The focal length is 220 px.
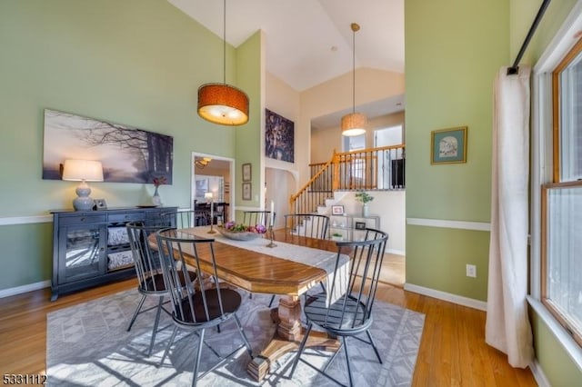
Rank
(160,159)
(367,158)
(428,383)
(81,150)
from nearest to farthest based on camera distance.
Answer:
(428,383) → (81,150) → (160,159) → (367,158)

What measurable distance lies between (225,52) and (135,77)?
6.76 feet

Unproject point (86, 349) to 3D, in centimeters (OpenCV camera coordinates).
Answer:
(-157, 120, 168)

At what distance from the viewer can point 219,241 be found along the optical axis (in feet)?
6.78

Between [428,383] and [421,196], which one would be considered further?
[421,196]

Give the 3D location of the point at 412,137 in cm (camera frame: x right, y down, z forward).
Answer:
(152, -70, 273)

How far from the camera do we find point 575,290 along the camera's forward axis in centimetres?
124

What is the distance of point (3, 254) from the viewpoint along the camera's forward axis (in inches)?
99.0

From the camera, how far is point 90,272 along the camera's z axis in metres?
2.73

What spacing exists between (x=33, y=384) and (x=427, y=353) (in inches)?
105

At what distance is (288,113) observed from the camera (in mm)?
6852

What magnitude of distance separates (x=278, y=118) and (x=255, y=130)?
2.19m

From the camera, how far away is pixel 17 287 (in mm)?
2580

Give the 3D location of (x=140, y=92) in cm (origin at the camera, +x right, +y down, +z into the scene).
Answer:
(-245, -165, 356)

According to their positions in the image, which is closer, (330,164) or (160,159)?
(160,159)

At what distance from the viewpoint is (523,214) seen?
1574 millimetres

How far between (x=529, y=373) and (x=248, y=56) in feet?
19.2

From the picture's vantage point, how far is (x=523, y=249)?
1.57 metres

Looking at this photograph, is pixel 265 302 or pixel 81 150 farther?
pixel 81 150

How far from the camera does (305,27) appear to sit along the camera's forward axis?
468 cm

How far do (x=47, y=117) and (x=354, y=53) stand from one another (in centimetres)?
570

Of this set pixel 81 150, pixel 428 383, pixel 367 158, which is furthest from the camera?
pixel 367 158

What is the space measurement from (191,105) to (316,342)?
172 inches
